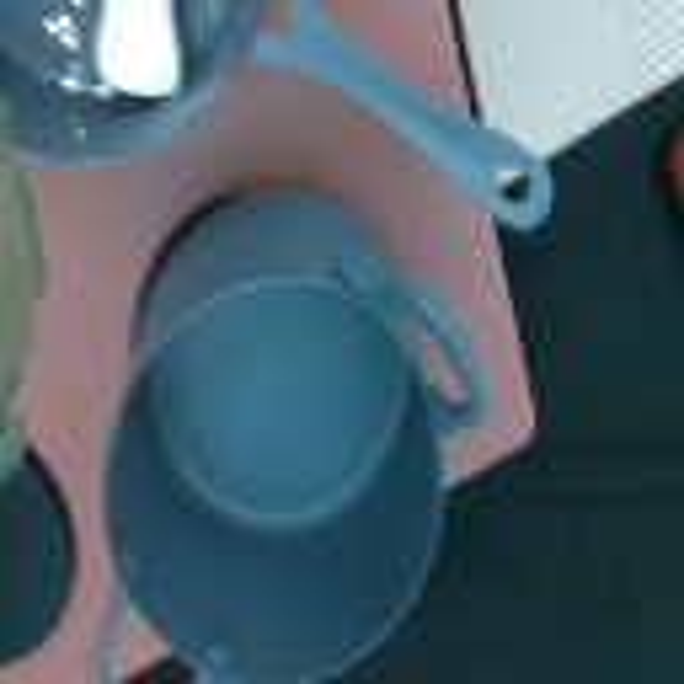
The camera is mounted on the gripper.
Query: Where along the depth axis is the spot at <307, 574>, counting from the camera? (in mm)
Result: 275mm or so.
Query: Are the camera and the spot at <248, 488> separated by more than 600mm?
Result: No
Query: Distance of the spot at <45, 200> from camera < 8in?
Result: No
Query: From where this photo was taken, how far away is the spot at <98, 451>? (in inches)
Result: 11.6in.
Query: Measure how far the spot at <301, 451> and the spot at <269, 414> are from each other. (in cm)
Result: Around 1.9cm.
